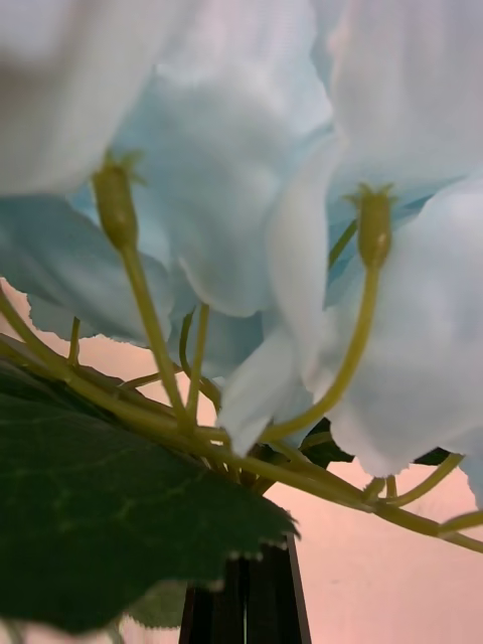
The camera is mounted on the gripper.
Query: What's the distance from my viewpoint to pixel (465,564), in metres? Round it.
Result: about 0.20 m
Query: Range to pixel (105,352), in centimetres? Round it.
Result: about 21 cm
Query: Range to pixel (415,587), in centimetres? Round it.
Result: about 20 cm
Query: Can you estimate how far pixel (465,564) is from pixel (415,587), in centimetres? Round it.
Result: about 3 cm
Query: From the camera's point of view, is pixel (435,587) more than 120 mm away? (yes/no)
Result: yes
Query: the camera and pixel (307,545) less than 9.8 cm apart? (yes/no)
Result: no
